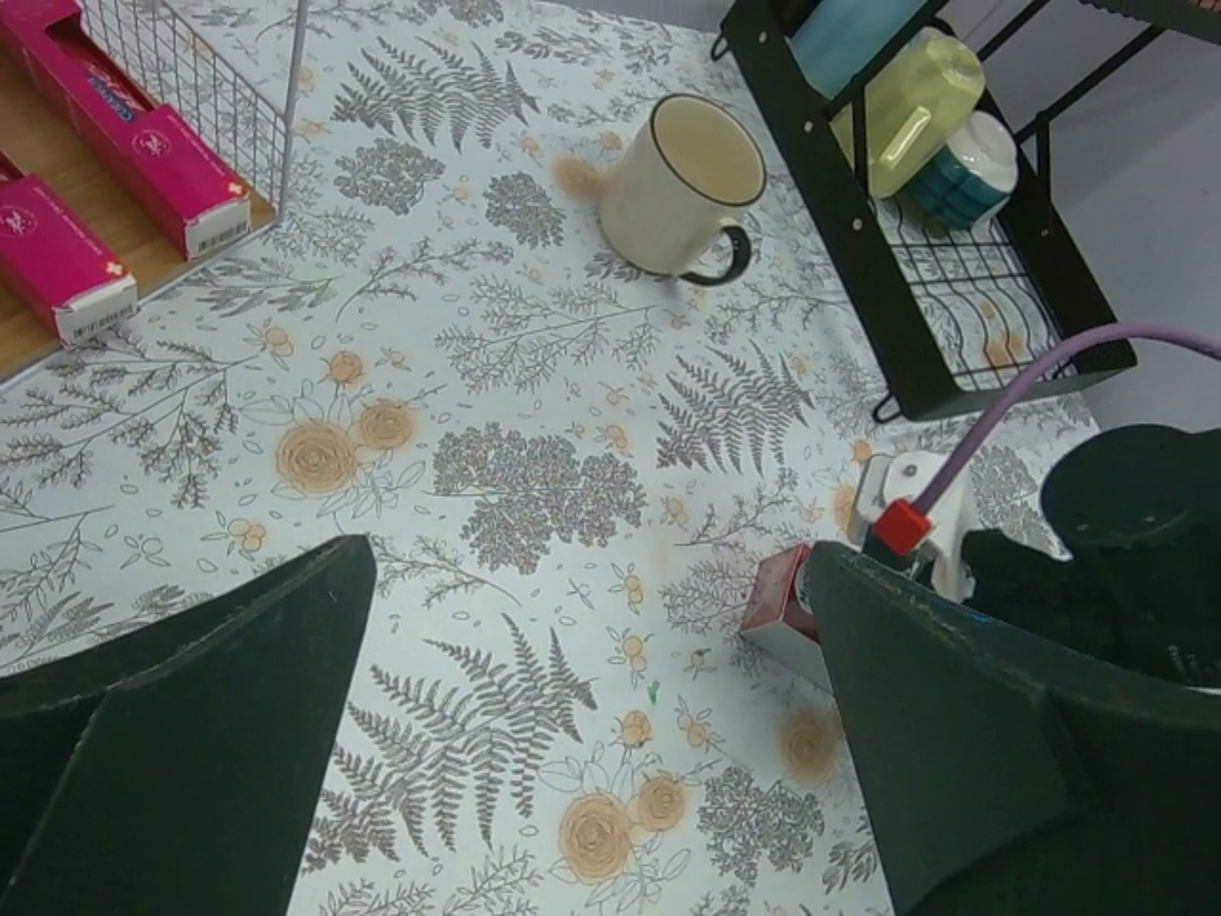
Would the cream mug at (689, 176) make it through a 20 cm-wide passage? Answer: Yes
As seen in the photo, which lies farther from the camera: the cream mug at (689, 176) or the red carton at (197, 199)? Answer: The cream mug
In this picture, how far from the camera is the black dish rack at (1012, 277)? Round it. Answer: 73 cm
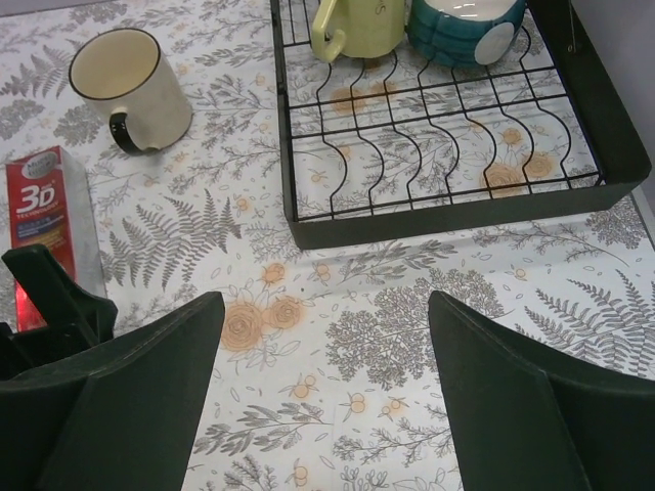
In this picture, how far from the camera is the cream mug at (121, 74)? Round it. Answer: 40 cm
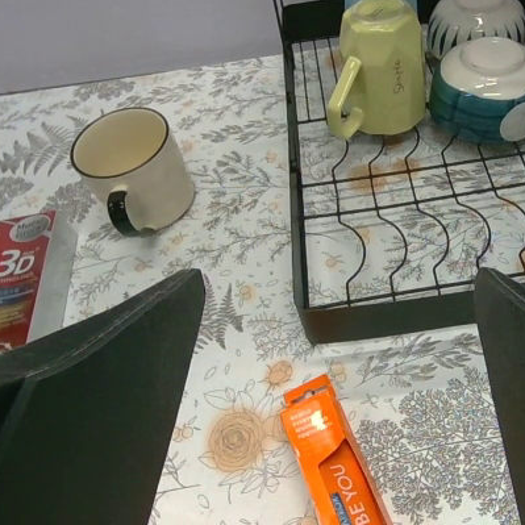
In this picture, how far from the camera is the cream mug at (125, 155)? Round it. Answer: 49 cm
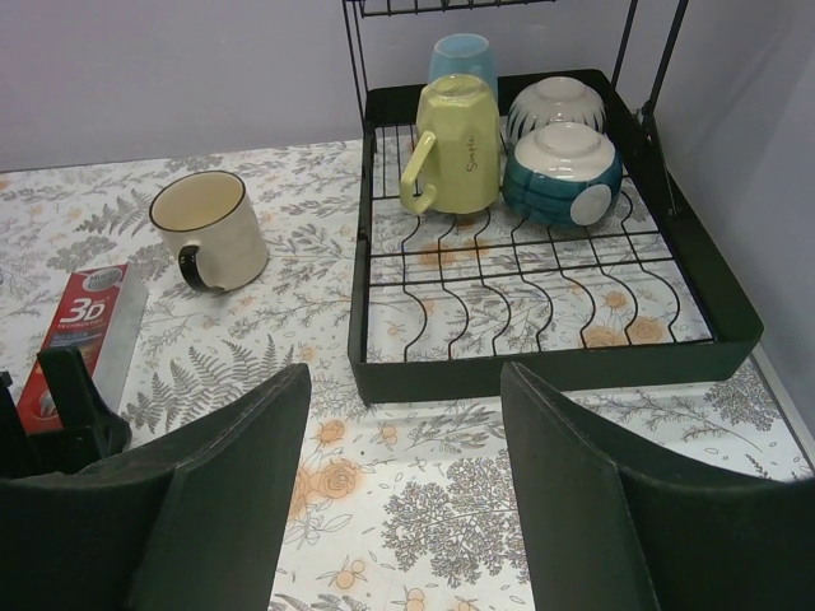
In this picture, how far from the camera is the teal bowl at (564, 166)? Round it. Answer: 45 cm
